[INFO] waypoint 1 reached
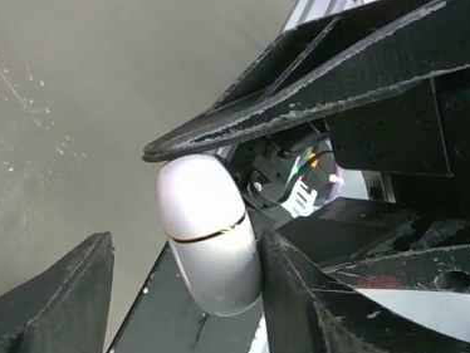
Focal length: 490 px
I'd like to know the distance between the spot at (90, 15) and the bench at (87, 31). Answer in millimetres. Roughly 16 mm in a straight line.
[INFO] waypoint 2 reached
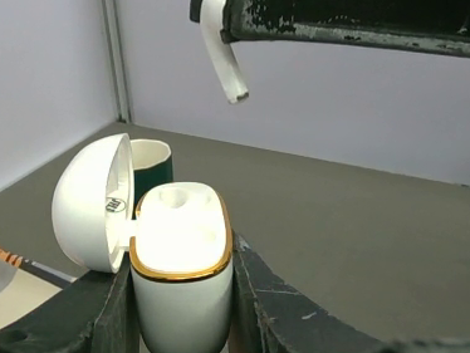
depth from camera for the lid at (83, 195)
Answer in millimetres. Around 102 mm.
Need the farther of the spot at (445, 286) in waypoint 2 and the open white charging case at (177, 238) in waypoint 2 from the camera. The spot at (445, 286) in waypoint 2 is deeper.
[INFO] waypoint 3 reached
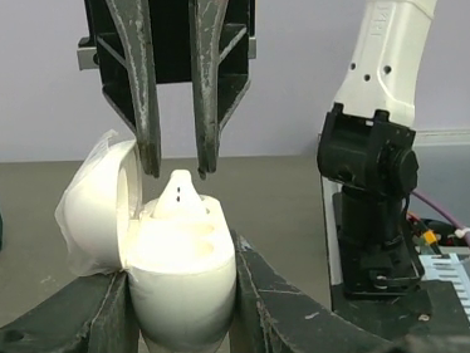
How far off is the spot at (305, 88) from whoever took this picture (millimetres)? 811 mm from the camera.
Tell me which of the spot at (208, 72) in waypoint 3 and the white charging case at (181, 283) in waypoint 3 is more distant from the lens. The more distant is the spot at (208, 72) in waypoint 3.
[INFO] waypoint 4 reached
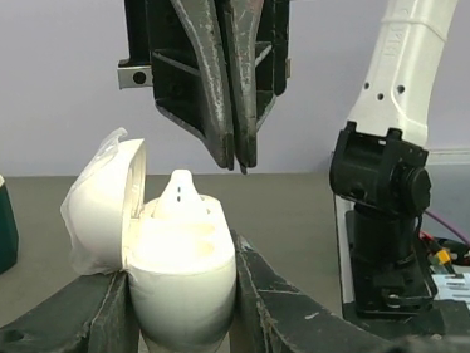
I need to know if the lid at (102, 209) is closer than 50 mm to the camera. no
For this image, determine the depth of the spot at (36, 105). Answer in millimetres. Approximately 878 mm.
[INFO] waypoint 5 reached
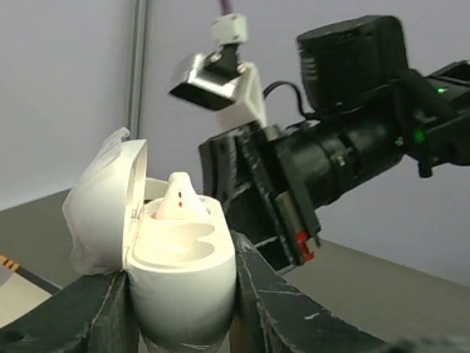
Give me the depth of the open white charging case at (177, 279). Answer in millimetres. About 95 mm from the camera.
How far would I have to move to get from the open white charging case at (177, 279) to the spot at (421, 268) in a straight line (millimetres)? Roughly 824 mm.
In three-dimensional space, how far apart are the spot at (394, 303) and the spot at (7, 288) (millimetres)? roughly 501 mm
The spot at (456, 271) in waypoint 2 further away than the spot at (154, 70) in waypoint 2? no
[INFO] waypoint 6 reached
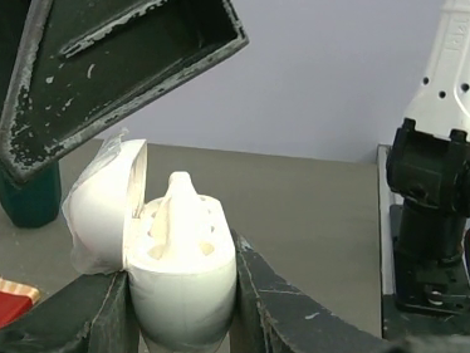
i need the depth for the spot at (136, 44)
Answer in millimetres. The camera is 146 mm from the spot at (136, 44).
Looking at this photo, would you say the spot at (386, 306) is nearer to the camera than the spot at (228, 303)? no
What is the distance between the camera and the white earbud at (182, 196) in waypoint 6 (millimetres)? 115 mm, roughly.
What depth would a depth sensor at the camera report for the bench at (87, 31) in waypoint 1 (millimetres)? About 408 mm.
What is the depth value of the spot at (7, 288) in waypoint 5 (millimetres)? Close to 558 mm.
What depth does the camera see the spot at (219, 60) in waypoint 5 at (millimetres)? 326 mm from the camera.
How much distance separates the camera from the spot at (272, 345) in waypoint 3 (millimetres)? Roughly 69 mm from the viewpoint.
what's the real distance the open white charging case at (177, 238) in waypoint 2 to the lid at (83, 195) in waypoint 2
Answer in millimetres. The distance is about 24 mm.
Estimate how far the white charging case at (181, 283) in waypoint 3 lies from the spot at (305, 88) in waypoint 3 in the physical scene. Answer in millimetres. Close to 742 mm.
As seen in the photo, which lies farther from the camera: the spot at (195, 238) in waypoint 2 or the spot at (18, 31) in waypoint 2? The more distant is the spot at (18, 31) in waypoint 2.
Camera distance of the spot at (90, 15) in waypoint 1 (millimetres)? Somewhere near 414 mm.
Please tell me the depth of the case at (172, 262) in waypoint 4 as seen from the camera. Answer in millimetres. Approximately 101 mm.
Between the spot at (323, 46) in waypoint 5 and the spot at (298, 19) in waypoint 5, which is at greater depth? Probably the spot at (298, 19) in waypoint 5.
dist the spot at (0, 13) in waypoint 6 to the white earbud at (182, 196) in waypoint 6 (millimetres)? roughly 146 mm
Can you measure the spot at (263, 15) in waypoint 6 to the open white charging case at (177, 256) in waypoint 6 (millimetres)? The distance is about 740 mm.
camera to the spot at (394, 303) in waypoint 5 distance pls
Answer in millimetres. 683 mm, roughly.
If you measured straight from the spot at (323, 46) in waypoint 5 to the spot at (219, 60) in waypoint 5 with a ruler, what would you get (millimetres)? They're about 78 mm apart.
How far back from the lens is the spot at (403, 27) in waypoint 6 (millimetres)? 756 mm.
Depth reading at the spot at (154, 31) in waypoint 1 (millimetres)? Approximately 457 mm.
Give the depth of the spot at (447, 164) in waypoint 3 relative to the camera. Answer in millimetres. I'd estimate 729 mm.
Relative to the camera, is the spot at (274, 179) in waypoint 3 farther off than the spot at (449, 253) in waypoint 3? yes
